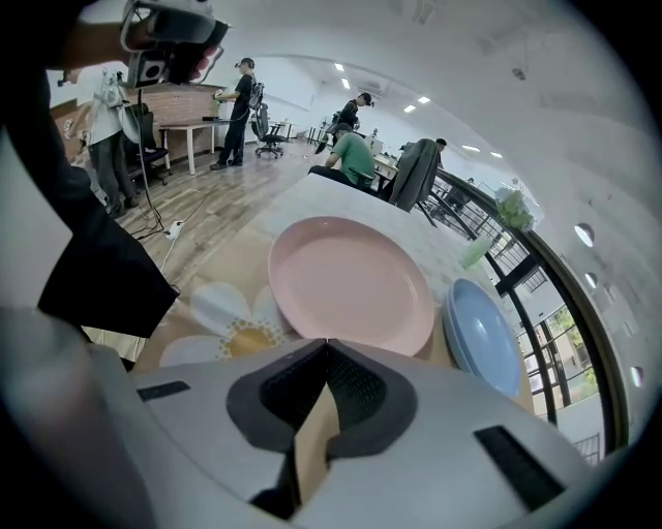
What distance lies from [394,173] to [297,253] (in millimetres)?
2170

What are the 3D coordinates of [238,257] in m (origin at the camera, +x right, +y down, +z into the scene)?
(-0.131, -0.007, 0.205)

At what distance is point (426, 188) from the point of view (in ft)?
3.781

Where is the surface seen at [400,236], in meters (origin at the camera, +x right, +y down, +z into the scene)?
(0.196, -0.074, 0.405)

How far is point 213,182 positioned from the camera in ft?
5.576

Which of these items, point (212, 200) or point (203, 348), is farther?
point (212, 200)

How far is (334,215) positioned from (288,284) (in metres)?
0.227

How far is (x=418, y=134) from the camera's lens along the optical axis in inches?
132.55

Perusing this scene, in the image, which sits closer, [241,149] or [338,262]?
[338,262]

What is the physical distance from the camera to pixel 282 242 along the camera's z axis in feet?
0.695

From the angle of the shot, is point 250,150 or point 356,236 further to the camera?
point 250,150

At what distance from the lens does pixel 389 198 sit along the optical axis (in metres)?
1.210

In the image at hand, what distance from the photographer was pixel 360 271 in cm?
26.2

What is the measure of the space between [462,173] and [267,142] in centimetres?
529.2

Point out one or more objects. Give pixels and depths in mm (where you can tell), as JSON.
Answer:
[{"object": "blue plate", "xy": [483, 337]}, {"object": "pink plate", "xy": [352, 282], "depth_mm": 238}]

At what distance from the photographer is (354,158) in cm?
121.6

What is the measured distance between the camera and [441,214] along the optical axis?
318.9 centimetres

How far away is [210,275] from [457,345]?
1.170ft
